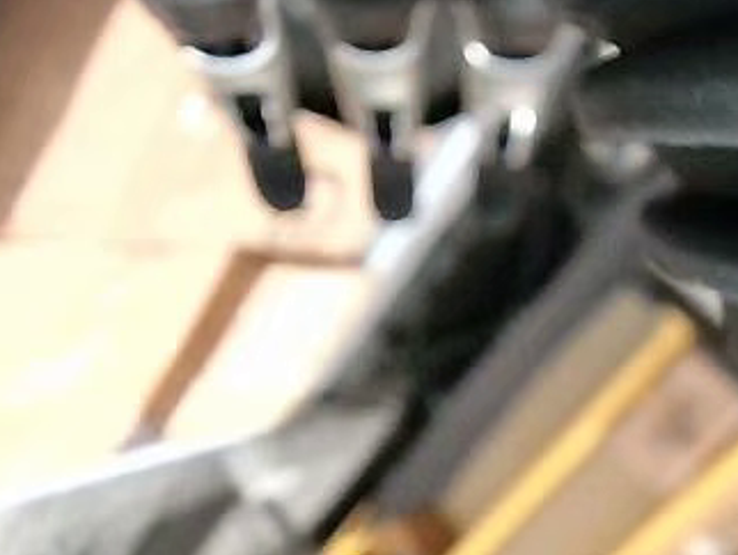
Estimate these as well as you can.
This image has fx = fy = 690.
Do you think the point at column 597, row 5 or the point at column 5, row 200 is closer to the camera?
The closer one is the point at column 597, row 5.
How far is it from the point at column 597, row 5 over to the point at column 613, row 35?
About 5 mm.
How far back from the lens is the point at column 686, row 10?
Roughly 73 mm.
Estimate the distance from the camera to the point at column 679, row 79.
Depth: 73 mm.
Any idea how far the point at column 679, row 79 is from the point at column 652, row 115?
Roughly 6 mm.
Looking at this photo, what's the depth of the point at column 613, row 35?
Its depth is about 82 mm.
